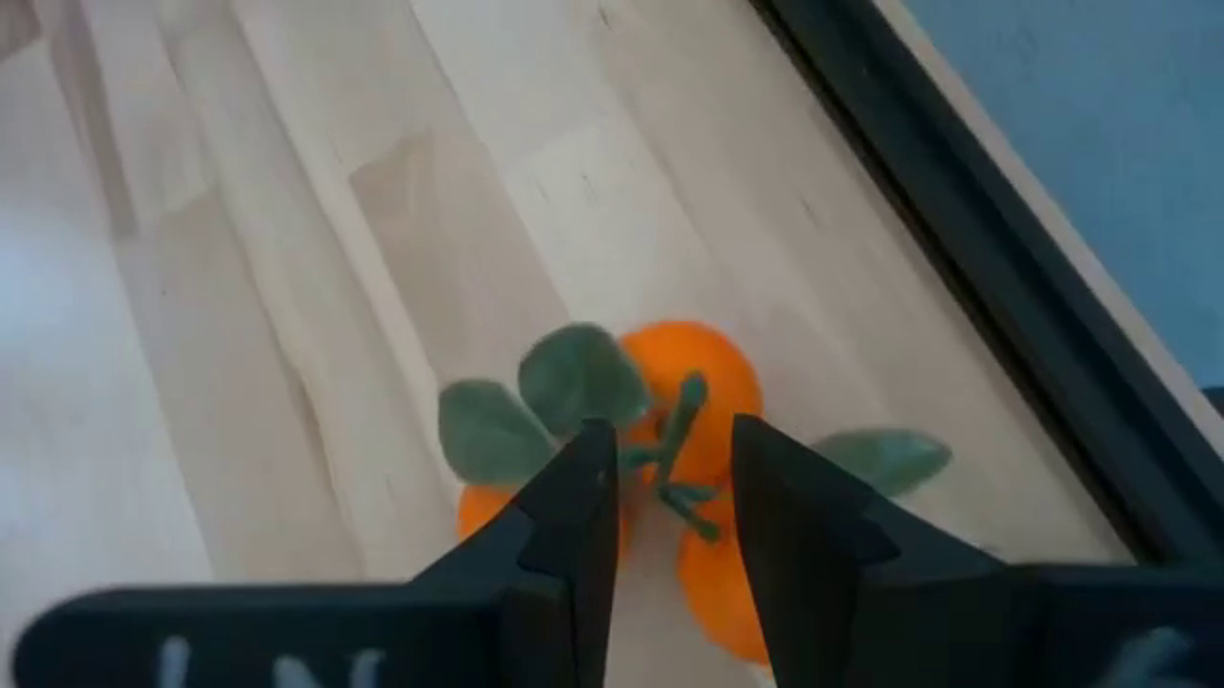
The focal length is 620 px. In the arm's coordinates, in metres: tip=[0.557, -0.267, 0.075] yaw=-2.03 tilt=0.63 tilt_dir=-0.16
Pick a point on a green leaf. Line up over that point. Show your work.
Green leaf: at (494, 440)
Spot straight below the gripper: (686, 457)
Error right in the picture ≈ -0.044 m
Error up in the picture ≈ 0.004 m
Picture right, in the arm's axes = (cos(yaw), sin(yaw)) = (cos(-2.03), sin(-2.03)) = (-0.443, -0.896)
Picture up, in the arm's axes = (-sin(yaw), cos(yaw)) = (0.896, -0.443)
Move = error right · picture right + error up · picture up = -0.044 · (-0.443, -0.896) + 0.004 · (0.896, -0.443) = (0.023, 0.038) m
New position = tip + move = (0.557, -0.267) + (0.023, 0.038) = (0.580, -0.229) m
Distance to move = √(0.023² + 0.038²) = 0.044 m
Lined up to begin with (within 0.02 m)? 0.044 ≥ 0.02, so no
